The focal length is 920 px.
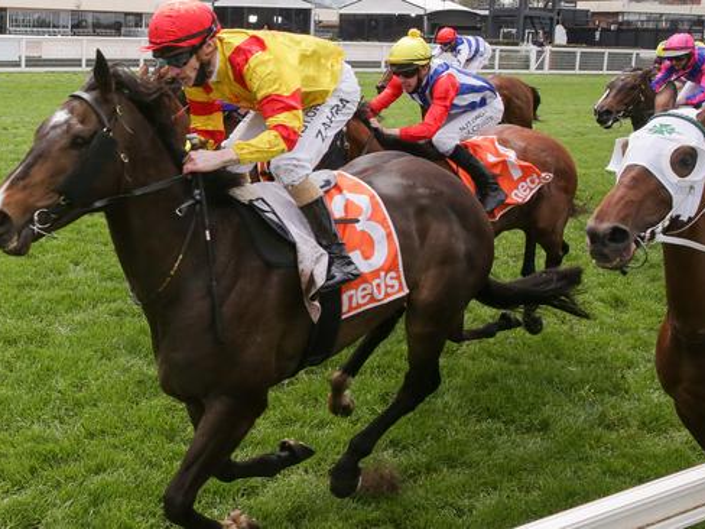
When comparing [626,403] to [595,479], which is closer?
[595,479]

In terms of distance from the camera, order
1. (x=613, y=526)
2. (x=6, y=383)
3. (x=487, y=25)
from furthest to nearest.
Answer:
(x=487, y=25), (x=6, y=383), (x=613, y=526)

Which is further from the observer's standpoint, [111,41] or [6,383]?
[111,41]

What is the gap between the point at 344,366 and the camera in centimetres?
459

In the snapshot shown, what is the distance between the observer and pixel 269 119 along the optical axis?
3.13 m

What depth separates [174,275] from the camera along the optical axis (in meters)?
3.10

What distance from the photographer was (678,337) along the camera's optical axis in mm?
3234

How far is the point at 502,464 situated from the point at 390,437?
21.6 inches

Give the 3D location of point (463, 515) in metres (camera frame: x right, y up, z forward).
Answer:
(0.44, -1.01, 3.74)

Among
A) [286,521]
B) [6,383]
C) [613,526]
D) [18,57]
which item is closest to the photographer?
[613,526]

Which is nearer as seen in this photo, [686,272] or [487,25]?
[686,272]

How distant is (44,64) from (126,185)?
19688 mm

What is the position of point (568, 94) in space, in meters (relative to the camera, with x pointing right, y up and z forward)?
(4.95, 3.90, 21.41)

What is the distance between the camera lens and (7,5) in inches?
1445

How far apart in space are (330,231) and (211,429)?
872 millimetres

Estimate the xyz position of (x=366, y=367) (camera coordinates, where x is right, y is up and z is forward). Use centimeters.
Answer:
(8, -57, 514)

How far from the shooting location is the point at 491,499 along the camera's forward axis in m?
3.84

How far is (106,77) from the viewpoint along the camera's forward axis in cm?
288

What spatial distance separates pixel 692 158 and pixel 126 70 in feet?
5.93

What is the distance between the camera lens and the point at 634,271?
7.20 metres

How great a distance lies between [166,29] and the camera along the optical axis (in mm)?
3062

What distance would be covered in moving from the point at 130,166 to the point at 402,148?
333 cm

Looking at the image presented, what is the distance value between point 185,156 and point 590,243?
1.37 meters
